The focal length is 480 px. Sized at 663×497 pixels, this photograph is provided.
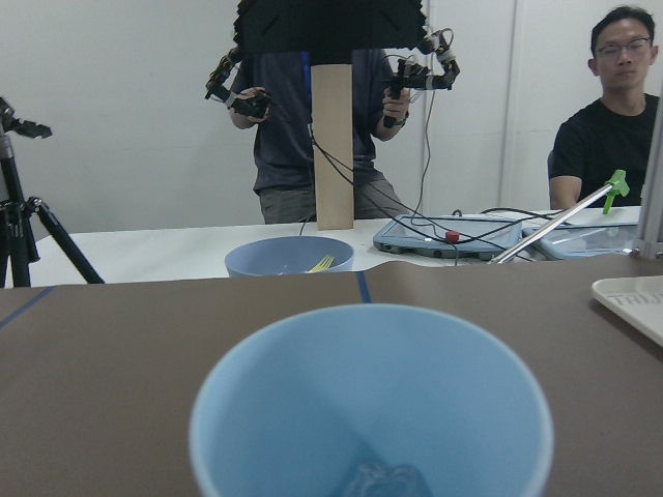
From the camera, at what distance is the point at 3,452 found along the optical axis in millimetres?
323

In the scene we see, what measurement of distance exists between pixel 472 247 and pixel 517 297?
41.9cm

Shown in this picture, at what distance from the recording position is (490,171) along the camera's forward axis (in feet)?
8.288

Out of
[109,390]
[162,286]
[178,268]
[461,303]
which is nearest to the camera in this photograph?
[109,390]

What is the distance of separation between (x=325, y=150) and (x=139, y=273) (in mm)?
512

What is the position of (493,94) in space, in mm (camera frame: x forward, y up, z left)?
(2400, 781, -805)

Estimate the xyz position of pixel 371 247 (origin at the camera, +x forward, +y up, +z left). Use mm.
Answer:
(1056, 7, -86)

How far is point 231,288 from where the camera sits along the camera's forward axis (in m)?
0.590

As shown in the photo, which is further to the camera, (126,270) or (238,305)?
(126,270)

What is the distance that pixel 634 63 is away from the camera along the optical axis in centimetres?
149.8

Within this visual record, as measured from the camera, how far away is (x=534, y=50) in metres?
2.337

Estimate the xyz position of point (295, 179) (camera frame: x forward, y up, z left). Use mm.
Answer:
(1543, 230, 116)

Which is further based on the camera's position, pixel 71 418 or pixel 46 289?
pixel 46 289

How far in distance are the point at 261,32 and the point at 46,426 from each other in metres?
0.964

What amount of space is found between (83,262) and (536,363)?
2.420 feet

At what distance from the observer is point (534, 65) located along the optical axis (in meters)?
2.361

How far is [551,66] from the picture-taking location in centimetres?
236.6

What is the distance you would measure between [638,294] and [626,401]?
0.704ft

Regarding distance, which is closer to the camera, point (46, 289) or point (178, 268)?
point (46, 289)

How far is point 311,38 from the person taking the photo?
108.9cm

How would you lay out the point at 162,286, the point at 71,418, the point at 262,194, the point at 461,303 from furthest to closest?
the point at 262,194 > the point at 162,286 > the point at 461,303 > the point at 71,418

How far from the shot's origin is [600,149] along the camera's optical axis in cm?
154.8

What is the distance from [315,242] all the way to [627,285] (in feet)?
1.493
